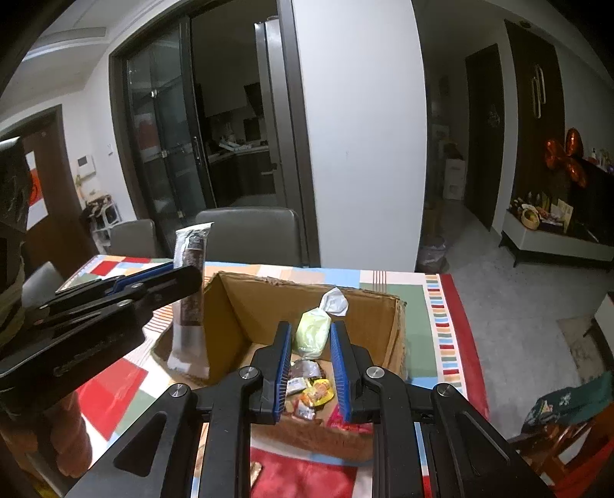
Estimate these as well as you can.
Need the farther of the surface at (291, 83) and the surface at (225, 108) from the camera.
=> the surface at (225, 108)
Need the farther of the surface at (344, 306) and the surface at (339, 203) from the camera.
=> the surface at (339, 203)
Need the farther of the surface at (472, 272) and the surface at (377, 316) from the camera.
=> the surface at (472, 272)
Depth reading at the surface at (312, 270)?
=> 54.8 cm
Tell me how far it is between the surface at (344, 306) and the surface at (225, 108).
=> 391.4 cm
